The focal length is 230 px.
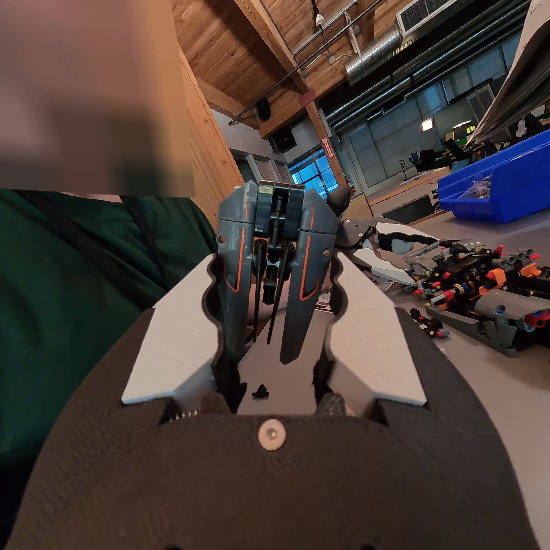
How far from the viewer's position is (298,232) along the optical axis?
0.129m

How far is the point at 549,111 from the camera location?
9.447 feet

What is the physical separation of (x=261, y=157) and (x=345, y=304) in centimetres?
546.7

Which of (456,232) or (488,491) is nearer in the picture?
(488,491)

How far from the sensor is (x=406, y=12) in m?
3.272

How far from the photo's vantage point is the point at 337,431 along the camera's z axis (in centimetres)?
5.0

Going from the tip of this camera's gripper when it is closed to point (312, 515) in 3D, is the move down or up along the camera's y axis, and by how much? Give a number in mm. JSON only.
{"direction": "down", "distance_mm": 56}

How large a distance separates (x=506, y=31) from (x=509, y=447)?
8.099m

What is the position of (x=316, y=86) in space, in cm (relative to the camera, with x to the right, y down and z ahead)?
(82.0, -368.2, 451.1)

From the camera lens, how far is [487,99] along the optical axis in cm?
118.2

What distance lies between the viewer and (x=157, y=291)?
11.74 inches

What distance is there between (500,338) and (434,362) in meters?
0.183

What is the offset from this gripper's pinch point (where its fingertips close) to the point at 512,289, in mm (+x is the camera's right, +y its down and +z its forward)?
(212, 28, 54)

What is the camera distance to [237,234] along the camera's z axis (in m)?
0.128

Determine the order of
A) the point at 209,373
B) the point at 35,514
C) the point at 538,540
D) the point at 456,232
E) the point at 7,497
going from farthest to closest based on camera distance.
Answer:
the point at 456,232 → the point at 7,497 → the point at 538,540 → the point at 209,373 → the point at 35,514

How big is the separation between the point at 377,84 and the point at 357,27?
1394 millimetres

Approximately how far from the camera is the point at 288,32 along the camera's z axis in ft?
11.395

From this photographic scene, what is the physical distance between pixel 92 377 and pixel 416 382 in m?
0.090

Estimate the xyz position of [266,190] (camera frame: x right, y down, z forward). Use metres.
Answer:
(-0.005, -0.044, 0.120)

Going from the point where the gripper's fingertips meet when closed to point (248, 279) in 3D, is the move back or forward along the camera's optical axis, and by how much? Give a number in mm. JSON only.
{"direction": "back", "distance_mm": 19}

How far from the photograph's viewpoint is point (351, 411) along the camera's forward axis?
6.9cm

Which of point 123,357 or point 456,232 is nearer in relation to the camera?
point 123,357

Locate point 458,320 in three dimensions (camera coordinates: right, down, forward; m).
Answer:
(0.183, 0.045, 0.230)

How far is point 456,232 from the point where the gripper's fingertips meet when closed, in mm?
509

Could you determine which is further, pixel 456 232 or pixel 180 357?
pixel 456 232

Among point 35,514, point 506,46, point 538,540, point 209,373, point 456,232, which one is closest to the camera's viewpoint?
point 35,514

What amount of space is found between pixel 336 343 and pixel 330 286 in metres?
0.450
